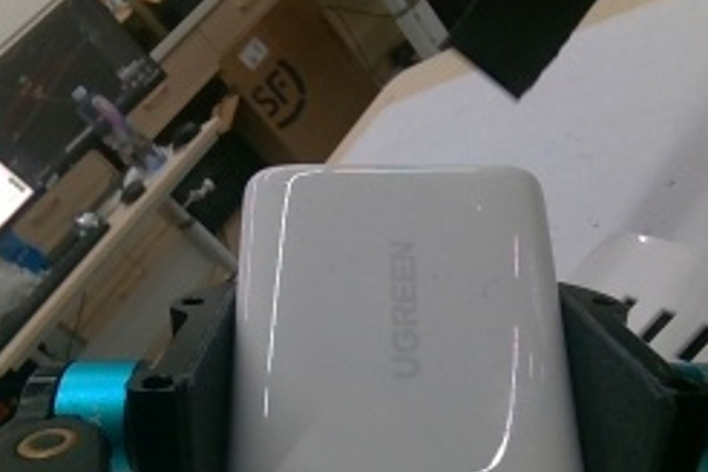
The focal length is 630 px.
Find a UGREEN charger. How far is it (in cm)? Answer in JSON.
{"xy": [401, 413], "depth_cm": 7.9}
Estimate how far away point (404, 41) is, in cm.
255.5
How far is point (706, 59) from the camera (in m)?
0.300
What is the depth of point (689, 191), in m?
0.249
